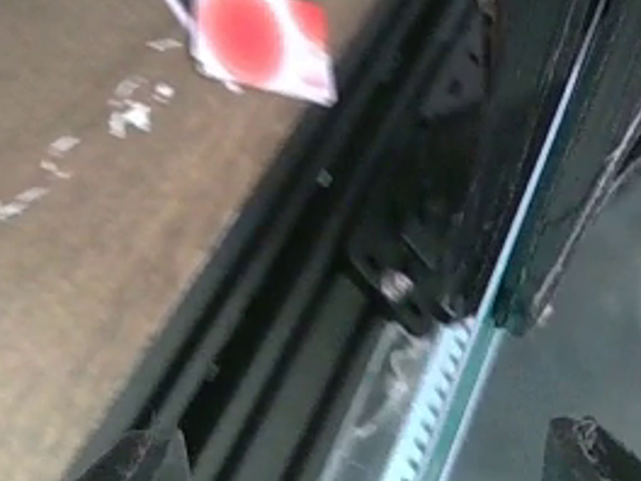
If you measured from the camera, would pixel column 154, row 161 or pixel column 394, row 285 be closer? pixel column 154, row 161
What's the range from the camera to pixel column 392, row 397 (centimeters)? approximately 47.4 centimetres
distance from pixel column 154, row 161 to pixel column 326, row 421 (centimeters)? approximately 14.1 centimetres
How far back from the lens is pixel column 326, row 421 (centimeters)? approximately 44.3 centimetres
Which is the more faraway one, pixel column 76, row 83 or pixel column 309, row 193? pixel column 309, row 193
